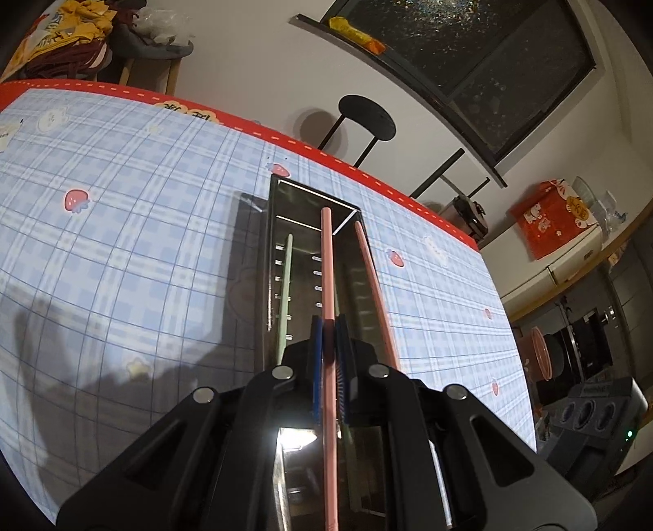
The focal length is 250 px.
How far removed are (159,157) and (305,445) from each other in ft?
0.912

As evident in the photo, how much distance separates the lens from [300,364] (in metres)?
0.085

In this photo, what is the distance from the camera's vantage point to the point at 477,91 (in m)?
0.964

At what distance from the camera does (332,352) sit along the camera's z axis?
0.116 m

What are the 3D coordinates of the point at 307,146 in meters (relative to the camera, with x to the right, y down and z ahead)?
(-0.030, -0.177, 0.358)

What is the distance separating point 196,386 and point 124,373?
46 millimetres

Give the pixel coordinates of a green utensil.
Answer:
(285,294)

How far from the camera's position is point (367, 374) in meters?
0.078

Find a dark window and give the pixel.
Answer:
(489, 53)

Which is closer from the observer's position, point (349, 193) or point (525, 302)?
point (349, 193)

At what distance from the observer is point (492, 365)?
0.324 metres

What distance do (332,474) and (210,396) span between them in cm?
7.3

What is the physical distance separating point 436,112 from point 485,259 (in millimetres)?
1184

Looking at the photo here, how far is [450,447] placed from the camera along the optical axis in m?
0.050

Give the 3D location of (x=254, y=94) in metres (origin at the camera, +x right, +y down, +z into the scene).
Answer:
(-0.301, -0.692, 0.845)

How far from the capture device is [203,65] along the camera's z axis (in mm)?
675

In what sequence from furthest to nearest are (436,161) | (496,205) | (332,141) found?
(496,205) > (436,161) > (332,141)

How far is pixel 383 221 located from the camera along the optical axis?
1.160ft

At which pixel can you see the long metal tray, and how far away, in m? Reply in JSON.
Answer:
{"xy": [272, 228], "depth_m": 0.172}

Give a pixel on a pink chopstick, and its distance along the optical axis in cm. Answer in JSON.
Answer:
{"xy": [327, 265], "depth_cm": 15.2}

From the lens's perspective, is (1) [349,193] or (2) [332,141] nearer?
(1) [349,193]
